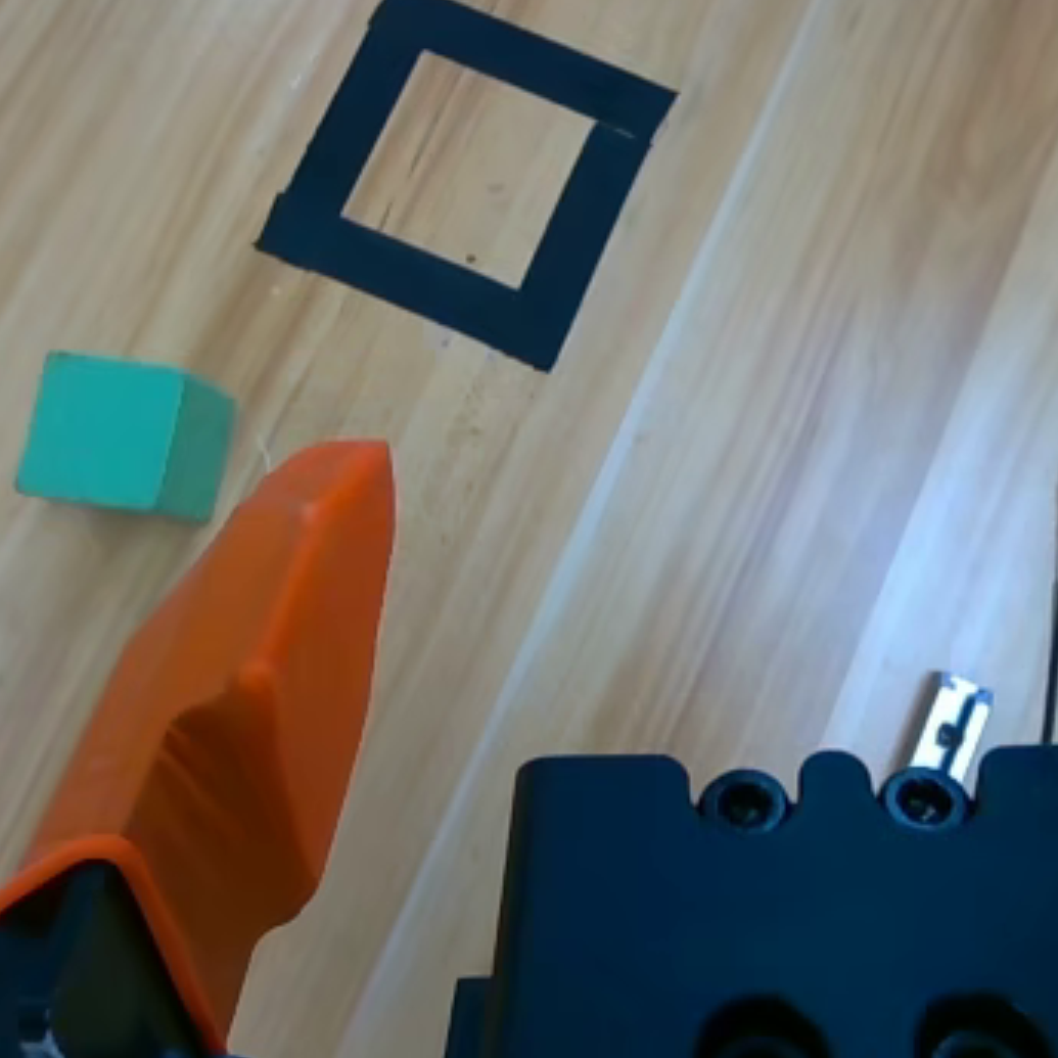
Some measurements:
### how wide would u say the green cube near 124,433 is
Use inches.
From the image, the width of the green cube near 124,433 is estimated at 2.2in.

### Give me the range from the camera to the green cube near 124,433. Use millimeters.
The range from the camera to the green cube near 124,433 is 330mm.

